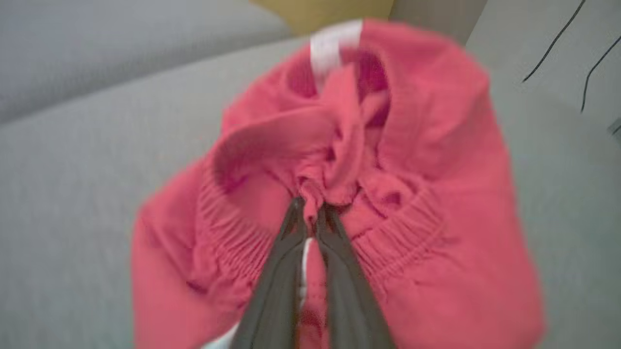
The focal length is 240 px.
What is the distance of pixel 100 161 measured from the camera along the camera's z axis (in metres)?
0.136

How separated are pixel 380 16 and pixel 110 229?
79.0 centimetres

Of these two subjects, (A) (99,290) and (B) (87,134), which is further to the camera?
(B) (87,134)

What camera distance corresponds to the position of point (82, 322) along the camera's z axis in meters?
0.083

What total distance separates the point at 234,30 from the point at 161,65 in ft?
0.522

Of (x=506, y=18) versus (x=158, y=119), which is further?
(x=506, y=18)

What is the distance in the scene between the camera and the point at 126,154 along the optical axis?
5.57 inches

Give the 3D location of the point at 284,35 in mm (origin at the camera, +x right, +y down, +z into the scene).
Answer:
(-59, -332, 518)

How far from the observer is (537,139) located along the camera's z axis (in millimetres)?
241

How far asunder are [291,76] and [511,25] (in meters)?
0.966

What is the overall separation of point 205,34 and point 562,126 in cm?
54.7

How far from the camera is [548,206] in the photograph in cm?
17.3

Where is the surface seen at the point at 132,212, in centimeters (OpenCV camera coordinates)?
(-8.9, 1.4, 11.5)

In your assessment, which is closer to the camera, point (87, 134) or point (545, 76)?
point (87, 134)

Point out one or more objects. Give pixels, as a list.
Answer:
- red garment [437,194]

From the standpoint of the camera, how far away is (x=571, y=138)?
0.262 m

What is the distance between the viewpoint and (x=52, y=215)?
109 mm

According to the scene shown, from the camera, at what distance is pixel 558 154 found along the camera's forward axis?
23.1 cm
